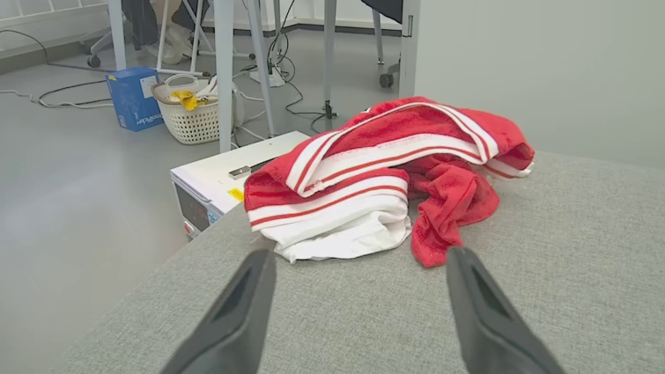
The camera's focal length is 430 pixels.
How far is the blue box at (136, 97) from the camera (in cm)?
134.6
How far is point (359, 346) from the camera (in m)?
0.24
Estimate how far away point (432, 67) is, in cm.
70.0
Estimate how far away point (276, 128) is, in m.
1.46
